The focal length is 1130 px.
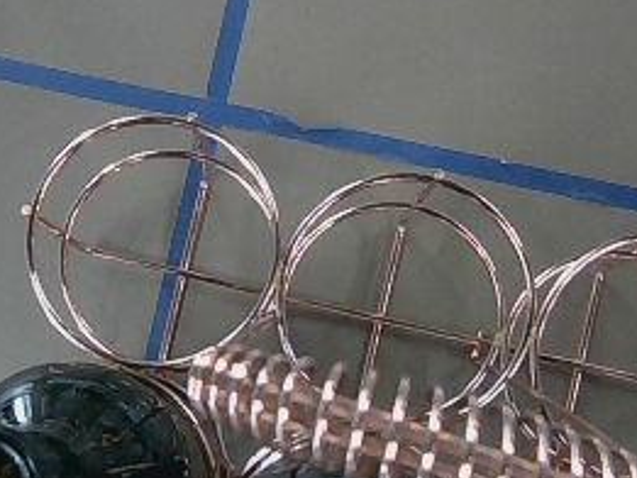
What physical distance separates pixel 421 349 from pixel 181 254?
0.112 metres

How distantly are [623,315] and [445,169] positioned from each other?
9.9 cm

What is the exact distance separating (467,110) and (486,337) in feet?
0.327

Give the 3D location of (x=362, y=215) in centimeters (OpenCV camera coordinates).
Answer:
(1.9, -1.0, 49.4)

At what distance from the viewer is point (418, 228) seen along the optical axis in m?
0.493

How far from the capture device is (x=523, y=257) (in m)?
0.484

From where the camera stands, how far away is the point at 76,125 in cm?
50.0

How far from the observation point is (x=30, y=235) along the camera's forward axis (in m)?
0.491

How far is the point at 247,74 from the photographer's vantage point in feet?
1.649

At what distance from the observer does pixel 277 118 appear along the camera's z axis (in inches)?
19.65

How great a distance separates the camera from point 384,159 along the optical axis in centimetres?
49.7

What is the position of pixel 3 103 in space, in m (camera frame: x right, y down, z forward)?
(-0.140, -0.060, 0.501)

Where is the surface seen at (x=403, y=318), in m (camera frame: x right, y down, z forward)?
(0.037, 0.034, 0.488)

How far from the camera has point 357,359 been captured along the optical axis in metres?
0.486

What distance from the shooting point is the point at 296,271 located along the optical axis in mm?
491

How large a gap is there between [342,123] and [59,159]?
0.125 metres

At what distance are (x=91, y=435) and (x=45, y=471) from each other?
68mm
